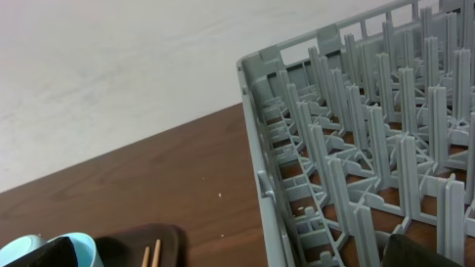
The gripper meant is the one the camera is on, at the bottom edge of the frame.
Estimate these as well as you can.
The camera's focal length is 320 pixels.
(1) Going 32 centimetres along the direction the fingers point: short of the bowl at (26,243) still?
Solution: no
(2) left or right for the bowl at (26,243)
Solution: Left, as far as I can tell.
